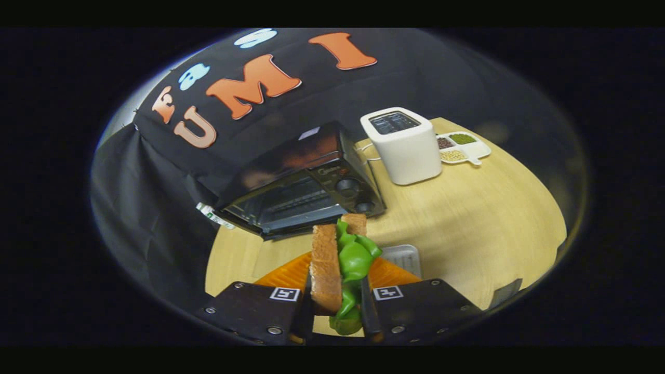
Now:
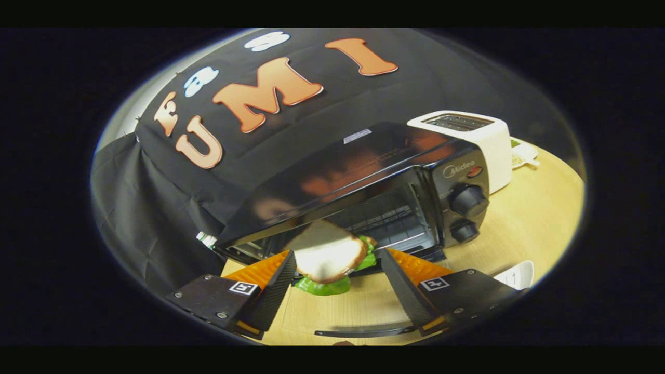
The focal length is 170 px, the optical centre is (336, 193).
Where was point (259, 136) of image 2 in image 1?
[248, 121]
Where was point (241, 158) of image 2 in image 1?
[233, 139]
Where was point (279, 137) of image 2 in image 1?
[264, 123]
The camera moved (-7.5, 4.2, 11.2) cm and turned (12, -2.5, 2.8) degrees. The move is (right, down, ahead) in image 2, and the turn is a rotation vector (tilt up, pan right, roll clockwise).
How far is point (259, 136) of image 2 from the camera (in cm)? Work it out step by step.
Match in image 1: (248, 121)
Lens distortion: too large to triangulate
Estimated depth: about 53.9 cm
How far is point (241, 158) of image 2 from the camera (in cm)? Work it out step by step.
Match in image 1: (233, 139)
Lens distortion: too large to triangulate
Estimated depth: about 60.4 cm
